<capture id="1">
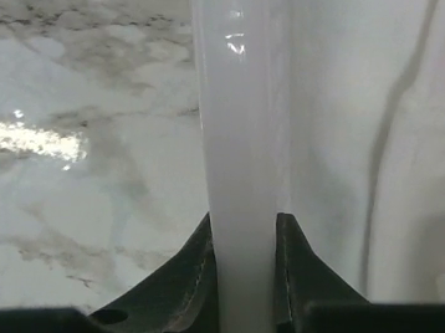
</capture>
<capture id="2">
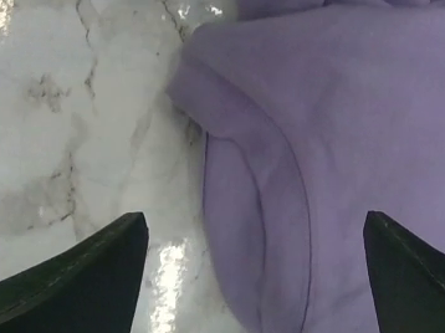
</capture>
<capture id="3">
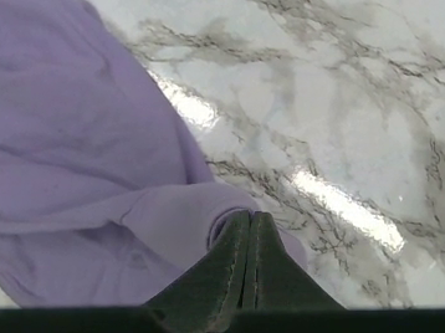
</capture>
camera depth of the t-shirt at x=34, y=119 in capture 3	16 inches
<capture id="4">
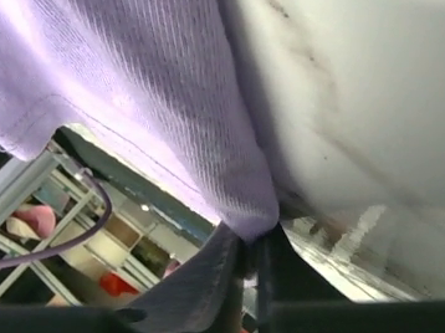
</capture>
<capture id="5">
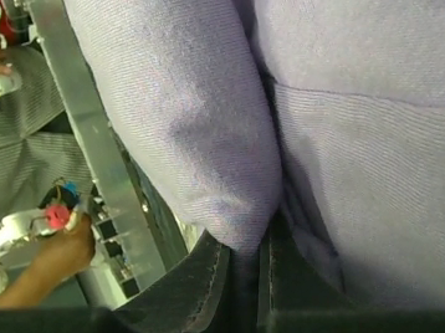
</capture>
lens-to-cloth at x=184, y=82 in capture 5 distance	4 inches
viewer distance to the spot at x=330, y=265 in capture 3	15 inches
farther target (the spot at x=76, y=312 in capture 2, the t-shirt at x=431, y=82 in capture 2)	The t-shirt at x=431, y=82 in capture 2
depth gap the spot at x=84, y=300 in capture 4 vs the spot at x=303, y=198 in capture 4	100 inches
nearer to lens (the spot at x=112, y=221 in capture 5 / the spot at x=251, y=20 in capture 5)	The spot at x=251, y=20 in capture 5
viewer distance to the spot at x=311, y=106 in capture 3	16 inches
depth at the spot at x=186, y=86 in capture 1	8 inches
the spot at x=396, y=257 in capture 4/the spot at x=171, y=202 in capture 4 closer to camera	The spot at x=396, y=257 in capture 4
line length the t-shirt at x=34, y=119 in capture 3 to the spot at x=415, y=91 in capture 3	12 inches
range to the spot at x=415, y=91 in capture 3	15 inches
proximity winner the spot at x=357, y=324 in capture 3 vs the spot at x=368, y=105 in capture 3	The spot at x=357, y=324 in capture 3
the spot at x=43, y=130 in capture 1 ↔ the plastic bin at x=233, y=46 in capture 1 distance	4 inches
